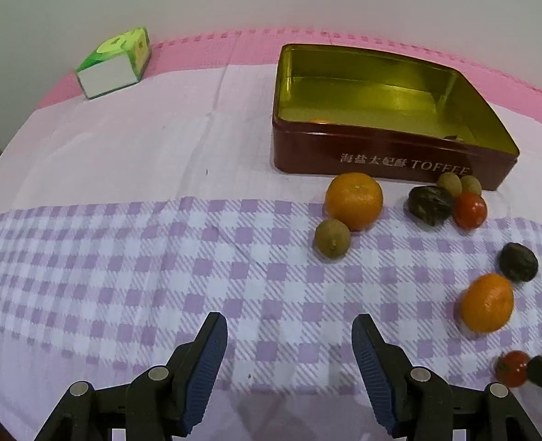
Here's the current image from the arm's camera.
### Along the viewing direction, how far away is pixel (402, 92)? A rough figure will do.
Along the camera's viewing axis, pixel (402, 92) is 314 mm out.

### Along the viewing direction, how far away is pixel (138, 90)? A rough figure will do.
Along the camera's viewing axis, pixel (138, 90) is 346 mm out.

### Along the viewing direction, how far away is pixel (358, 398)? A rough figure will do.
Along the camera's viewing axis, pixel (358, 398) is 136 mm out.

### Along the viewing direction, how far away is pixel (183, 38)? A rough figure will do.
Along the camera's viewing axis, pixel (183, 38) is 451 mm out.

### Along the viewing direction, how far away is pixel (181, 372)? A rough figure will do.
Along the camera's viewing axis, pixel (181, 372) is 75 mm out.

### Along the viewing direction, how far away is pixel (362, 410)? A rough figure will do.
Along the camera's viewing axis, pixel (362, 410) is 131 mm out.

